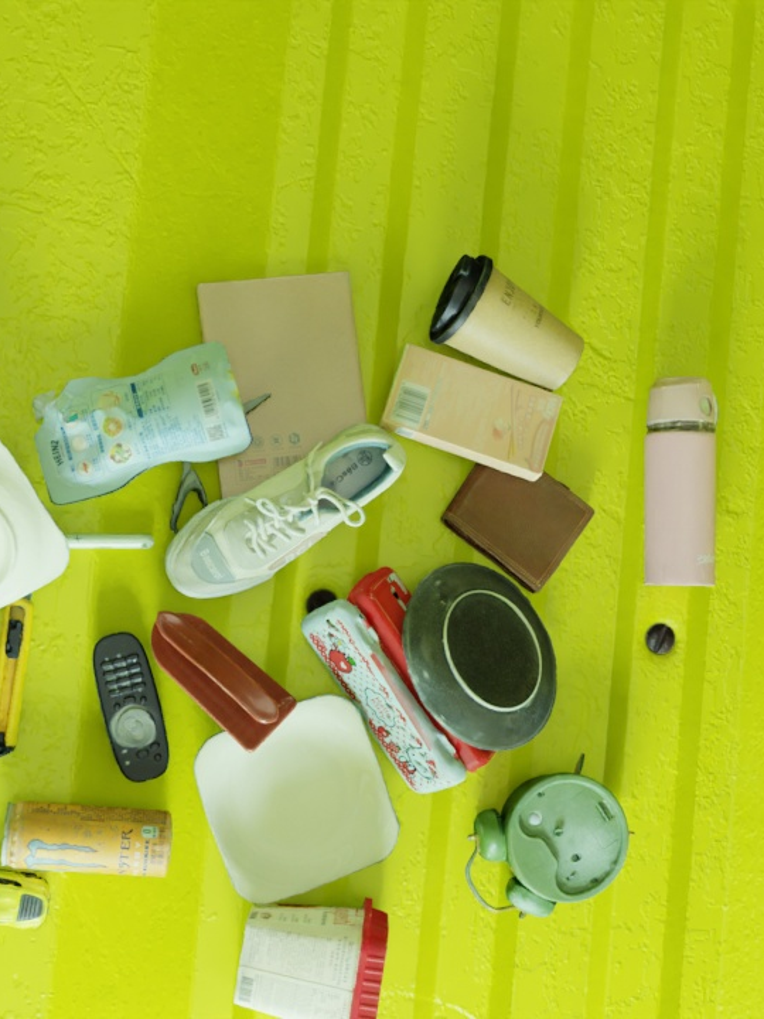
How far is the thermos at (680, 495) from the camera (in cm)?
124.2
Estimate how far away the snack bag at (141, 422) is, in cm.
117.1
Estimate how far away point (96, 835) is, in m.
1.118
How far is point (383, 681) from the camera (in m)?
1.147
